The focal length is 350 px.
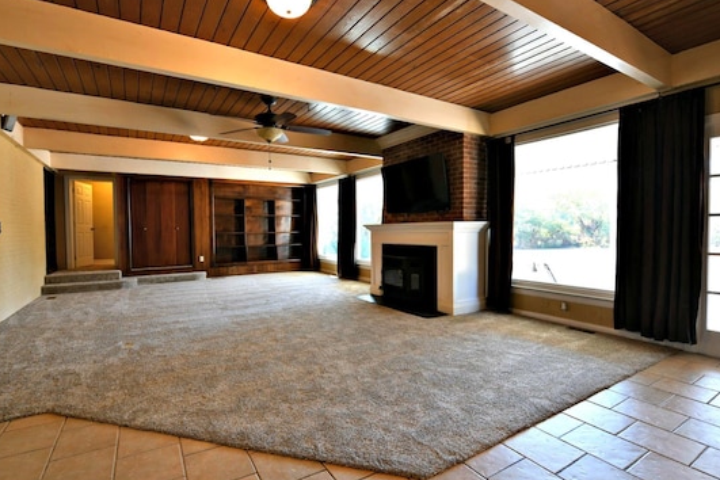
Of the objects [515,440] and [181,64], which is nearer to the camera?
[515,440]

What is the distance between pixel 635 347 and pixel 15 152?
796 centimetres

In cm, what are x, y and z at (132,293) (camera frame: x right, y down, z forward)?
(-411, 96, 604)

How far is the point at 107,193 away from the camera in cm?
928

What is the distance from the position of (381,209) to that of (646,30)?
4619mm

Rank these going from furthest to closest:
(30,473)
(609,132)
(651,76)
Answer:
(609,132) → (651,76) → (30,473)

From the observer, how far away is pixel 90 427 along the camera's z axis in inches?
77.6

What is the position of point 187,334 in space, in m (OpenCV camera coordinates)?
(-1.89, 1.03, 3.72)

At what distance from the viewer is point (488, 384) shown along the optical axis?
2.69m

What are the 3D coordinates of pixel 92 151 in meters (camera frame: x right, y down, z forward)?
(-4.28, -1.42, 5.33)

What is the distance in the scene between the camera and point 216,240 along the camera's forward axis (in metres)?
8.46

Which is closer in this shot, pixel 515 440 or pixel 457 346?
pixel 515 440

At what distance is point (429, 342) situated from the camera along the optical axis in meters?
3.66

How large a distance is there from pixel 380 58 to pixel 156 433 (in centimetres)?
335

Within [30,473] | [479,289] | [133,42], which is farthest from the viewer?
[479,289]

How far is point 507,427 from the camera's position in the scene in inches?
83.4

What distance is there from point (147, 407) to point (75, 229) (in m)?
7.25

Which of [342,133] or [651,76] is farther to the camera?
[342,133]

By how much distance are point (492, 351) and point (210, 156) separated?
557 centimetres

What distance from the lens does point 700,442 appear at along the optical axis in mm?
2058

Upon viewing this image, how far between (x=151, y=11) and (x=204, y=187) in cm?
625

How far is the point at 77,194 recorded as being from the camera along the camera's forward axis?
7608mm

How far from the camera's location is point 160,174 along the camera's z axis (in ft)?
24.7
